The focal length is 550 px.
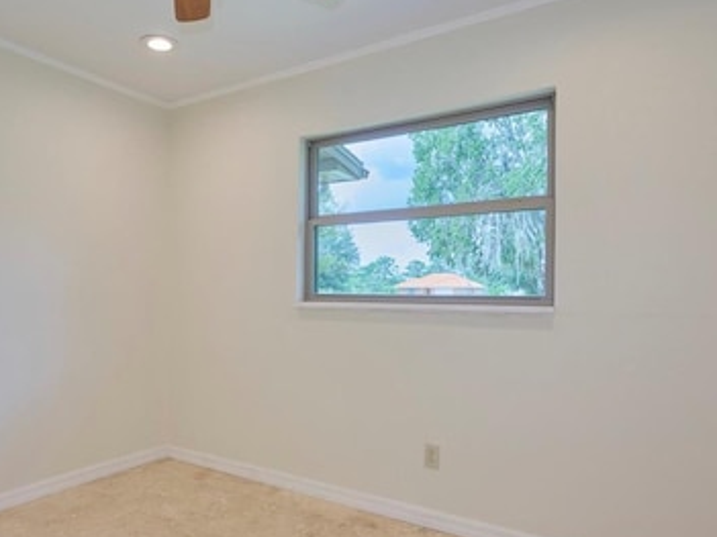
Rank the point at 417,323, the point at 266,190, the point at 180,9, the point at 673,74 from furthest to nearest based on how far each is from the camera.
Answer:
1. the point at 266,190
2. the point at 417,323
3. the point at 673,74
4. the point at 180,9

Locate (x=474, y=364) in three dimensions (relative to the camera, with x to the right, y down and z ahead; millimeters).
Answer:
(529, 457, 2653)

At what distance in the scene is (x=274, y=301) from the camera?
324 cm

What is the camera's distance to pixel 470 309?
2.67m

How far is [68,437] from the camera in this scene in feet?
9.86

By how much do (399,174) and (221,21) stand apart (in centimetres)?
117

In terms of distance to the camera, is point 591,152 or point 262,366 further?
point 262,366

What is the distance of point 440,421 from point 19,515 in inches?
86.3

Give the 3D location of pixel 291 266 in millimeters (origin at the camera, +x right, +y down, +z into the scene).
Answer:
(-413, -7, 3217)

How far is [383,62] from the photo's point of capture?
2.98 meters

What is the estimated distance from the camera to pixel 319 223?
3.25 m

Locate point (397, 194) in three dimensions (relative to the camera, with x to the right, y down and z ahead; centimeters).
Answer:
(19, -39, 304)

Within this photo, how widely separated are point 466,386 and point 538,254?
70cm

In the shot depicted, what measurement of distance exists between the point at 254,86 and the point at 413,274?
1.54 meters

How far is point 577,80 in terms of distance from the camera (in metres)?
2.51

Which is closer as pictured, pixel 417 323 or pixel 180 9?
pixel 180 9

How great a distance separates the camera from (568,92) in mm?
2525

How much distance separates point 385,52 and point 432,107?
0.43 meters

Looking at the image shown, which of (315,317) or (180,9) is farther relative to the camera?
(315,317)

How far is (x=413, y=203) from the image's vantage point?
117 inches

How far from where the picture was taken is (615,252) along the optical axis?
2.40 metres

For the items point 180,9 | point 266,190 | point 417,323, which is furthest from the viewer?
point 266,190

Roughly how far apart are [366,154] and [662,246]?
152 cm
